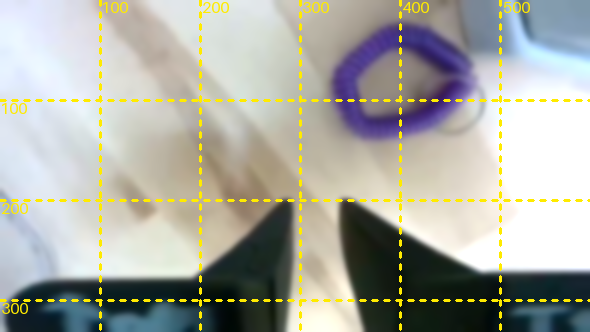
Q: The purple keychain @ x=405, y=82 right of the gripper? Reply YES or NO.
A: YES
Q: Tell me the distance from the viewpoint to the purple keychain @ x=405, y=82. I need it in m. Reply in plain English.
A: Looks like 0.122 m.
